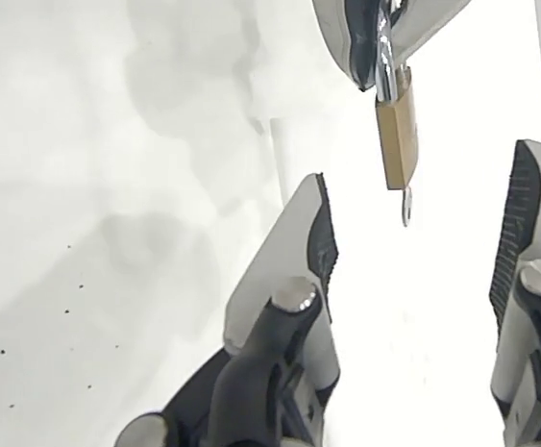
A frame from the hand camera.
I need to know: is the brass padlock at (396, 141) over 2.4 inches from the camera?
Yep.

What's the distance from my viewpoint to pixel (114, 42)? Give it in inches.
Approx. 8.4 inches.

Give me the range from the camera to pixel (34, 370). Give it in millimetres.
Approx. 203 millimetres.

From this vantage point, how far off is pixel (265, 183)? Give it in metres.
Approx. 0.256 metres.

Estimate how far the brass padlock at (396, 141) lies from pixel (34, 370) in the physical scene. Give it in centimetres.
Approx. 16.3 centimetres.

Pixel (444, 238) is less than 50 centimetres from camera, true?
Yep.

